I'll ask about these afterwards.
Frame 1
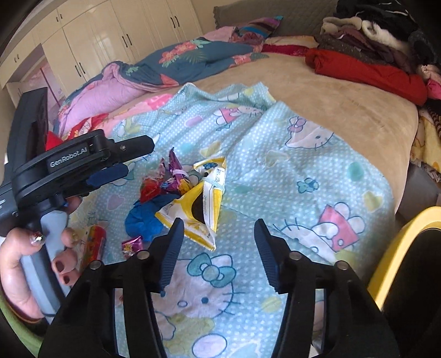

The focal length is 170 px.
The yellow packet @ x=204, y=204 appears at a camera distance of 0.174 meters.
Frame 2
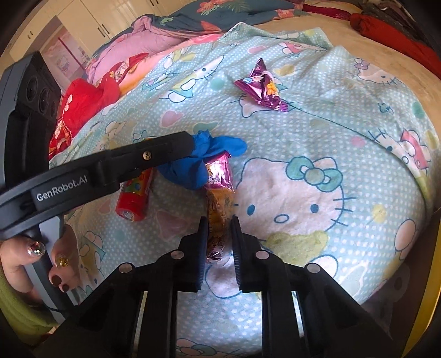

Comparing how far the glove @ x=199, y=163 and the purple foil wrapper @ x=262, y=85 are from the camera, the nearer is the glove.
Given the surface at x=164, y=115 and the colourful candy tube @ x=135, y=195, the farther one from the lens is the surface at x=164, y=115.
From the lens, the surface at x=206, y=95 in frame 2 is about 0.235 meters away.
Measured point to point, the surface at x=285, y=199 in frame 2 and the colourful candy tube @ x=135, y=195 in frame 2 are 0.129 meters apart.
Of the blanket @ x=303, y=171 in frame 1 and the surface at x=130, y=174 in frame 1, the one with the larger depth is the surface at x=130, y=174 in frame 1.
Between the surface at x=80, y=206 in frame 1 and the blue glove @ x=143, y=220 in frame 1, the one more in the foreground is the blue glove @ x=143, y=220 in frame 1.
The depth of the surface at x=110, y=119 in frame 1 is 0.429 meters.
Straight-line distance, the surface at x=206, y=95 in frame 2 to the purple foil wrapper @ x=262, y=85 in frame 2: 0.098 meters.
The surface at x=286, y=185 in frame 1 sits 0.178 meters from the camera.
